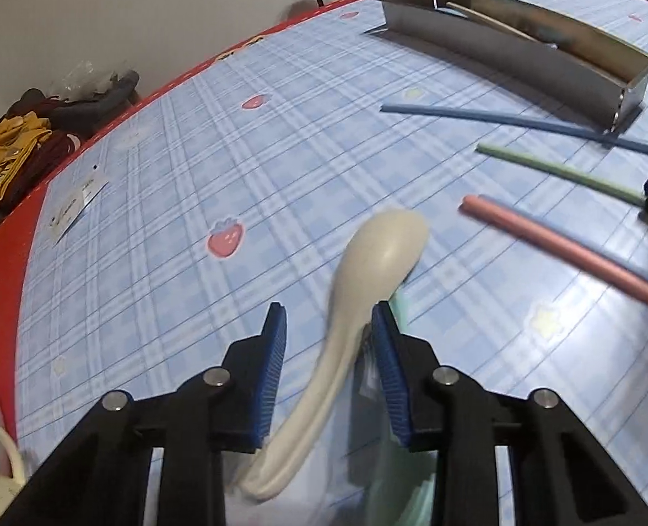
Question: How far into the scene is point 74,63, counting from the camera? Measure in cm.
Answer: It's roughly 74.2 cm from the lens.

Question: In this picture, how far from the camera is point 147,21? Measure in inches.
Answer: Its depth is about 30.9 in.

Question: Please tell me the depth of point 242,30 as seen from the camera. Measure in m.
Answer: Somewhere near 0.968 m.

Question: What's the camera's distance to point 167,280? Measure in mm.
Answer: I'd say 195 mm.

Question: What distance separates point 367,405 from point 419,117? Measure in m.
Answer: I get 0.185 m.

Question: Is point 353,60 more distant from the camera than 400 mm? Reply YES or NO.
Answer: NO

